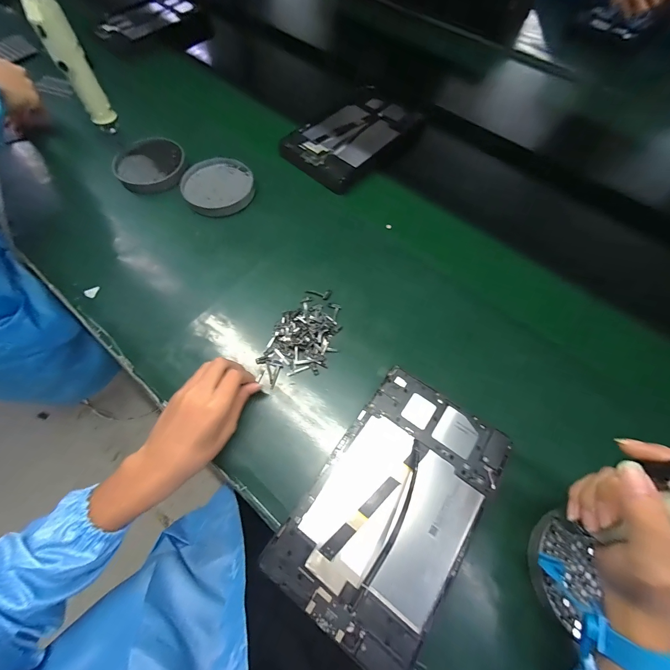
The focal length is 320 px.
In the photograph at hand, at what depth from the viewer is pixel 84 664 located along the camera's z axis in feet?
0.896

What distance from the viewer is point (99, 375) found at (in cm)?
77.9

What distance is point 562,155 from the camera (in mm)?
1128

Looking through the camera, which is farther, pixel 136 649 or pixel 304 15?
pixel 304 15

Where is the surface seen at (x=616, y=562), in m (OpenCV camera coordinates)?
(0.186, 0.150, 0.209)

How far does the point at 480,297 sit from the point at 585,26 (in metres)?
0.887

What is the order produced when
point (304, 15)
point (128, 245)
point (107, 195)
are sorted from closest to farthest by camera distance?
point (128, 245) → point (107, 195) → point (304, 15)

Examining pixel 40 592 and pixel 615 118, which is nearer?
pixel 40 592

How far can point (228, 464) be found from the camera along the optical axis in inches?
13.65

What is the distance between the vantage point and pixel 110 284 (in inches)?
17.72

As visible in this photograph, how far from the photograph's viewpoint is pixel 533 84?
106.1 cm

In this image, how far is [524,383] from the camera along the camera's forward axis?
1.416 feet

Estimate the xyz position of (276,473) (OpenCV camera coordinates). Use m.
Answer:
(-0.064, 0.152, 0.346)

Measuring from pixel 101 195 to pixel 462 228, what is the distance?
0.606 m

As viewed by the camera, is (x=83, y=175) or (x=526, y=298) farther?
(x=83, y=175)

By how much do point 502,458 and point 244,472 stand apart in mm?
272

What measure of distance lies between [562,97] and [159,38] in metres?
1.188

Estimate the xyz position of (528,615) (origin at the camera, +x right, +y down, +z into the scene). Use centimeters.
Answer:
(19.0, 27.5, 30.9)

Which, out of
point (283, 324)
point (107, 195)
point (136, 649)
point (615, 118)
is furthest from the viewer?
point (615, 118)

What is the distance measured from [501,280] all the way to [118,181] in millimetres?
643

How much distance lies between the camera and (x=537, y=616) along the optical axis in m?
0.306

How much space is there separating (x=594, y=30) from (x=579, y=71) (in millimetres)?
137

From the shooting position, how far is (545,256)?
2.633ft
